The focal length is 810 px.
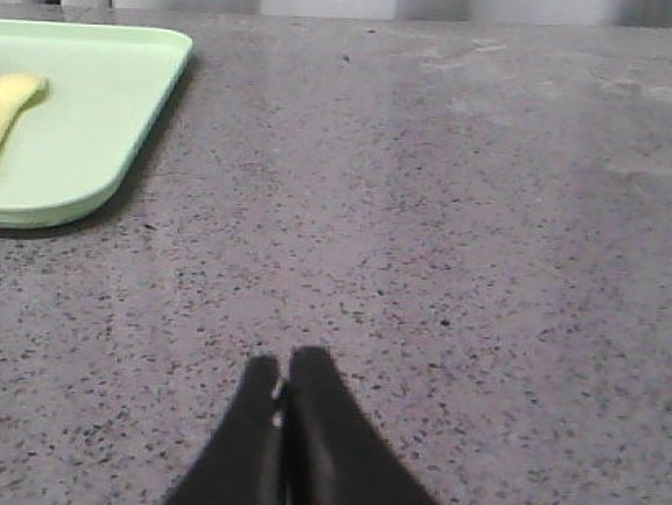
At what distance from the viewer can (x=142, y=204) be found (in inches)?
13.30

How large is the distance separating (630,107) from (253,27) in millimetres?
273

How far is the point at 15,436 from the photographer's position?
0.219 metres

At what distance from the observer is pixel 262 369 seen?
0.109 metres

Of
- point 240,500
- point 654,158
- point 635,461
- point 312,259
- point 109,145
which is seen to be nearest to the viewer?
point 240,500

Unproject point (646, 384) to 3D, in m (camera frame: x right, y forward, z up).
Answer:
(0.093, 0.257, -0.039)

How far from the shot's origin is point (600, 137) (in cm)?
43.1

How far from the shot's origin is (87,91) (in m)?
0.451

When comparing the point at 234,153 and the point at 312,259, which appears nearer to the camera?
the point at 312,259

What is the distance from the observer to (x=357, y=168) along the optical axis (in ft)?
1.255

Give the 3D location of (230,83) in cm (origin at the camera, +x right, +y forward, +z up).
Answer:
(-6.3, 48.1, 10.2)

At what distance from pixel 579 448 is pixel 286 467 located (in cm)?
16.3

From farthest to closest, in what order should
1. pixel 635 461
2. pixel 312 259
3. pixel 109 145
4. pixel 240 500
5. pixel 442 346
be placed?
pixel 109 145
pixel 312 259
pixel 442 346
pixel 635 461
pixel 240 500

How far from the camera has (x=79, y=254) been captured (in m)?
0.301

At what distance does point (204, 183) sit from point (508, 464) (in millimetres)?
192

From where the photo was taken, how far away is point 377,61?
0.534 meters

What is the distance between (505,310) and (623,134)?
7.70 inches

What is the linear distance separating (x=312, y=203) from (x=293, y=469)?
263 mm

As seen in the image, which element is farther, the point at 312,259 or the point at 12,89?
the point at 12,89

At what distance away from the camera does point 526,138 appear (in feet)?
1.391

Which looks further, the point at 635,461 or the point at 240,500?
the point at 635,461

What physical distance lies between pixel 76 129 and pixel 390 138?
161 millimetres

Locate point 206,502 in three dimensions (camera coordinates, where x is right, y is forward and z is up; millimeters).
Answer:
(-12, 78, -23)
